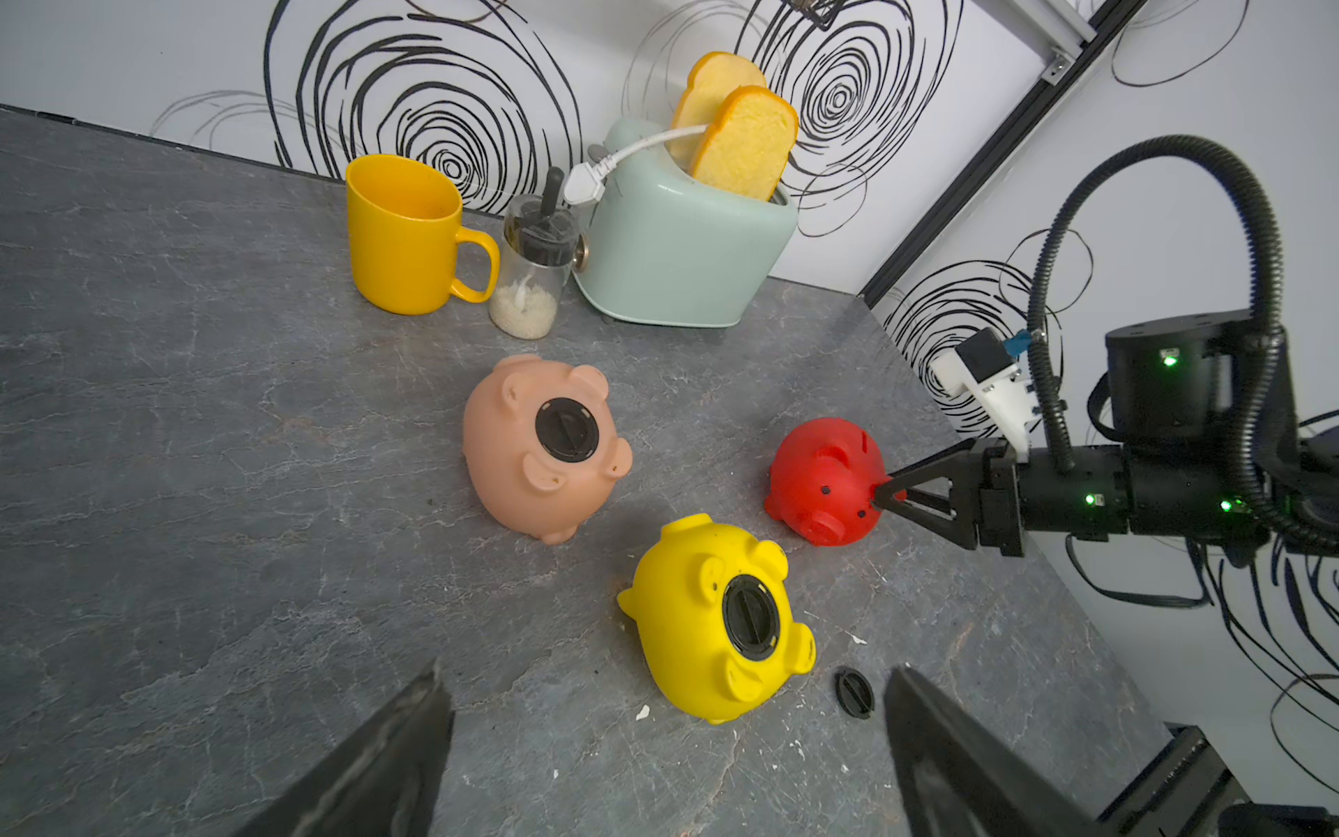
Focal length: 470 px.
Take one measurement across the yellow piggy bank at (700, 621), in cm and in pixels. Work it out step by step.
Physical size ~ 9.7 cm
Edge pixels: (643, 649), (781, 583)
Size in pixels = sqrt((781 - 643)**2 + (649 - 583)**2) = 153 px
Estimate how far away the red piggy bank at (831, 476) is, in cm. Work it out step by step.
Physical size ~ 10.7 cm
Edge pixels: (802, 535), (857, 426)
Size in pixels = sqrt((857 - 802)**2 + (535 - 426)**2) = 122 px
Depth = focal length * physical size / size in pixels = 470 * 10.7 / 122 = 41.2 cm
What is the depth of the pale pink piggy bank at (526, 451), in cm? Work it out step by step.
Physical size ~ 9.8 cm
Edge pixels: (469, 472), (613, 422)
Size in pixels = sqrt((613 - 469)**2 + (472 - 422)**2) = 152 px
Depth = focal length * physical size / size in pixels = 470 * 9.8 / 152 = 30.3 cm
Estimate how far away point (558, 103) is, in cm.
54.1
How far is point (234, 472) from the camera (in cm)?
29.7
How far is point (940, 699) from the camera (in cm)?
8.2
